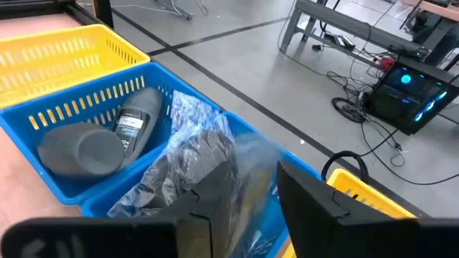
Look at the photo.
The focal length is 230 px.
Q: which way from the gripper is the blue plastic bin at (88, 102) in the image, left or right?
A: left
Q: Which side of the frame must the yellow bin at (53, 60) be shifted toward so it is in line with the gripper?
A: right
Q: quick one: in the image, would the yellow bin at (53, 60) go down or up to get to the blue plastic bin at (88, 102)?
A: down
